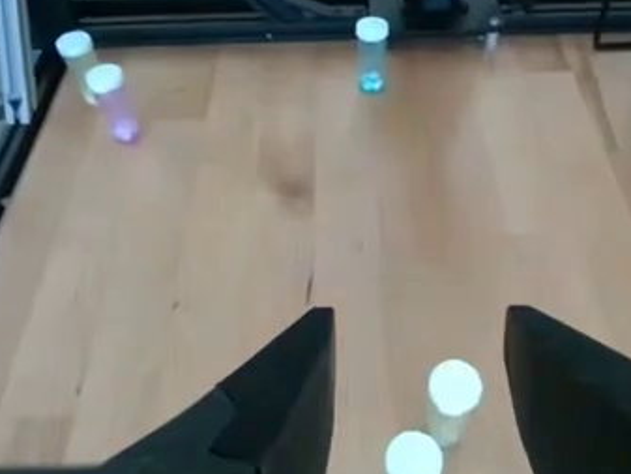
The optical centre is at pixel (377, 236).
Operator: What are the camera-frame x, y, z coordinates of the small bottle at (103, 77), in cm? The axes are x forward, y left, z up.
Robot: 46.9, 21.2, 11.7
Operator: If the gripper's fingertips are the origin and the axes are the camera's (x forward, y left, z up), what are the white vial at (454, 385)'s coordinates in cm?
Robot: 19.8, -2.9, -6.1
